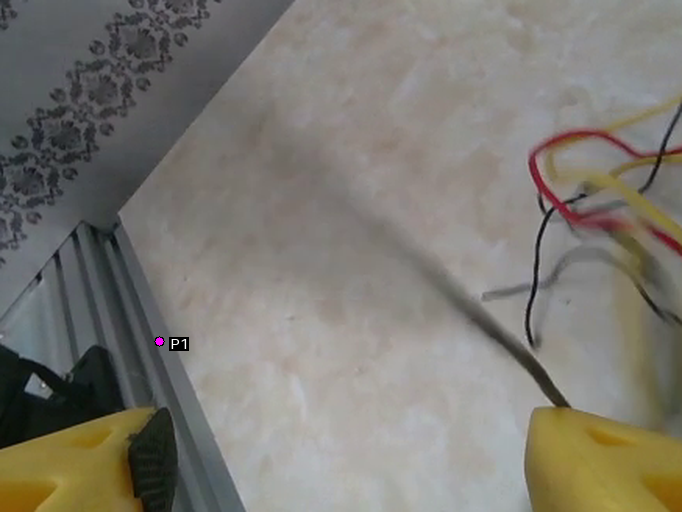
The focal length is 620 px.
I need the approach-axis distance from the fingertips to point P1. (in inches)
11.3 inches
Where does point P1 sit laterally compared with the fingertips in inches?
5.3 inches to the left
